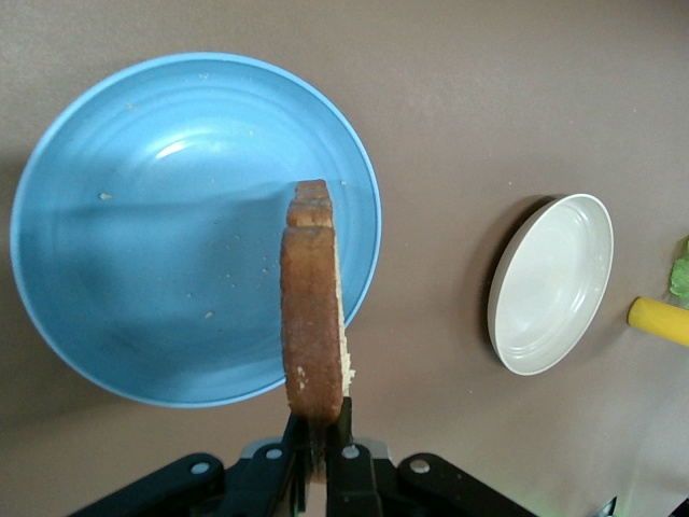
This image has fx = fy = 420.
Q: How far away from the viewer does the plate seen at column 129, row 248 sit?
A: ~22.2 centimetres.
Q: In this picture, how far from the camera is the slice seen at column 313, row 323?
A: ~12.6 centimetres.
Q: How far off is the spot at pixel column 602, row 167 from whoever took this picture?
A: ~46.6 centimetres.
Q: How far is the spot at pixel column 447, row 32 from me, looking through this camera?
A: ~30.4 centimetres.
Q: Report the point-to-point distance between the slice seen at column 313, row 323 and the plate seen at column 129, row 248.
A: ~14.6 centimetres.
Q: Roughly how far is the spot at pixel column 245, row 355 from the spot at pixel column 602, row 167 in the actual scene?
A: ~43.6 centimetres.
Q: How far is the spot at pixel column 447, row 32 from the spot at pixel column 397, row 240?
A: ~15.8 centimetres.
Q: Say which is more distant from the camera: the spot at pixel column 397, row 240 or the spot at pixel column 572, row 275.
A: The spot at pixel column 572, row 275.
